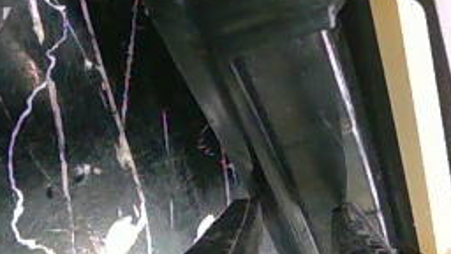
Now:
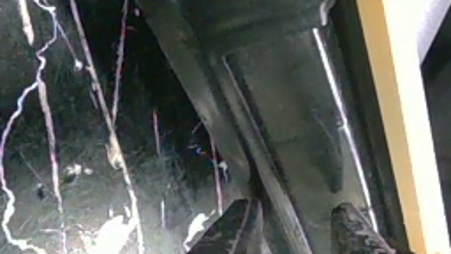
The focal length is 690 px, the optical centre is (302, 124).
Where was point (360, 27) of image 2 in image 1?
[372, 26]
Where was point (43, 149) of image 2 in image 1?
[52, 148]
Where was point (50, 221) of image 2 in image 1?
[59, 221]
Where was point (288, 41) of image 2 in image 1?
[295, 43]
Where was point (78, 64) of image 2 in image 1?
[88, 63]
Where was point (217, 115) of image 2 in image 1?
[224, 117]
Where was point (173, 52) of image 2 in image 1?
[183, 51]
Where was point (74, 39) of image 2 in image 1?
[84, 38]
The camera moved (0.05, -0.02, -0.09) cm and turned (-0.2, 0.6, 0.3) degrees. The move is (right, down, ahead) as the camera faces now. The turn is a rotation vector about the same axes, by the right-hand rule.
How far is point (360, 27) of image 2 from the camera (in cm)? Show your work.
In image 1: (372, 26)
Lens distortion: small
With the camera's turn undone = (372, 26) rotated by (0.2, -0.6, -0.3) degrees = (364, 23)
Parallax in x = 364 - 360 = 4 px, too small to triangulate
Estimated depth: about 11.7 cm
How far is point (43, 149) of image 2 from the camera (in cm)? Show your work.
In image 1: (52, 148)
Lens distortion: small
With the camera's turn undone = (52, 148) rotated by (0.2, -0.6, -0.3) degrees = (44, 147)
Parallax in y = 147 - 149 = -2 px, too small to triangulate
Estimated depth: about 13.1 cm
